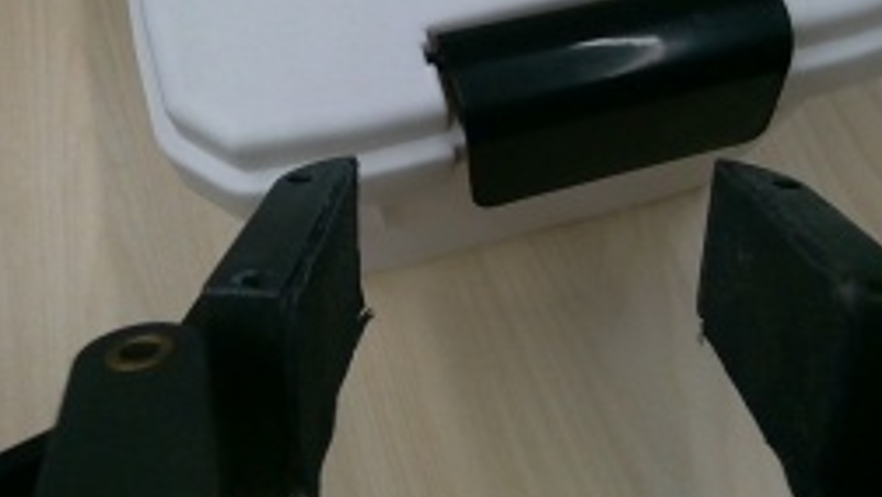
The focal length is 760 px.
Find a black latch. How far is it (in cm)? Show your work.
Position in the image: (624, 82)
Opposite edges: (459, 121), (788, 39)
Apparent span = √((788 - 459)² + (121 - 39)²) = 339 px
Real span ≈ 6.6 cm
Distance from the camera = focal length × real span / apparent span = 760 × 6.6 / 339 = 14.8 cm
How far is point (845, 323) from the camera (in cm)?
7.1
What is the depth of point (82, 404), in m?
0.061
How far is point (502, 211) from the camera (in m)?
0.230
